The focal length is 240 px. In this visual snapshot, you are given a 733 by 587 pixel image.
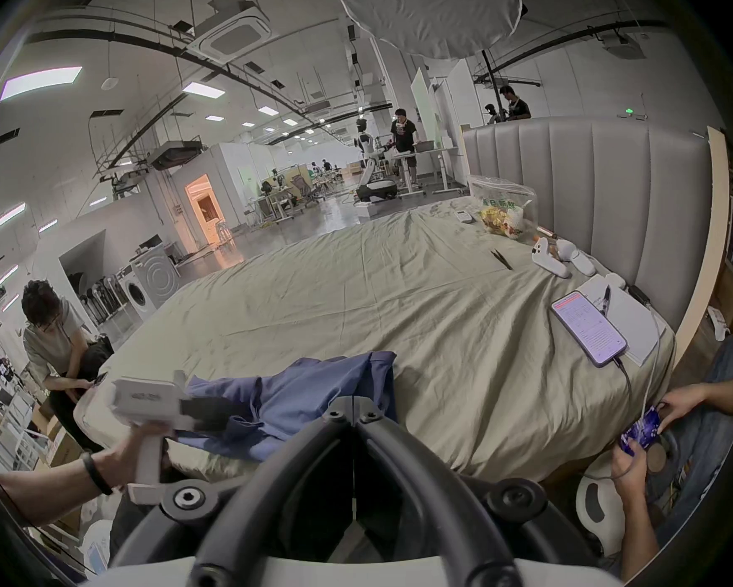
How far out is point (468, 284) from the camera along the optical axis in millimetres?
501

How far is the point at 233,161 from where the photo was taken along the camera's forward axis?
5.646 meters

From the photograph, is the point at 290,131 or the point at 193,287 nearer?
the point at 193,287

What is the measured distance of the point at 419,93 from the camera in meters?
3.184

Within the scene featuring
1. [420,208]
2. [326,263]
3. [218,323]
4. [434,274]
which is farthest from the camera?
[420,208]

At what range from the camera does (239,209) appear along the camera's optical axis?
6107mm

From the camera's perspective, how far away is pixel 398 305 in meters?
0.507

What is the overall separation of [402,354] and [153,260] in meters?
3.110

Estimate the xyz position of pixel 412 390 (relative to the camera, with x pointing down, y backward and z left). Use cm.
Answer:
(14.0, -32.3, -6.8)

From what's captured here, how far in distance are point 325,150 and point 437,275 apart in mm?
7079

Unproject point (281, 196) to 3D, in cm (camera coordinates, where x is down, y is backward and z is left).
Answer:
(-265.1, -584.5, 227.5)

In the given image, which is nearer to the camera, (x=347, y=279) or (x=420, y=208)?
(x=347, y=279)

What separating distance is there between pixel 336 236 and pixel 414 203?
263.1cm

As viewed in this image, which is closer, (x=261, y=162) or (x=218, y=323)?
(x=218, y=323)

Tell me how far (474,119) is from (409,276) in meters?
2.710

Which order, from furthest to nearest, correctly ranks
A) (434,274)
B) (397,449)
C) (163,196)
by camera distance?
1. (163,196)
2. (434,274)
3. (397,449)

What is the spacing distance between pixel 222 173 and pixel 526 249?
7618mm

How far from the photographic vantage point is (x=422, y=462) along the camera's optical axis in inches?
2.39

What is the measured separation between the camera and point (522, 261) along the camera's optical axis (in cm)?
51.7

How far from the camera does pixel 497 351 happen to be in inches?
13.01

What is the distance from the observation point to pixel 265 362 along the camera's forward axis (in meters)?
0.449

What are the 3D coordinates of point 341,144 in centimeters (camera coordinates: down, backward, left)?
(-439.0, -607.9, 69.0)

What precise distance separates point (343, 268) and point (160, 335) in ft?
2.695
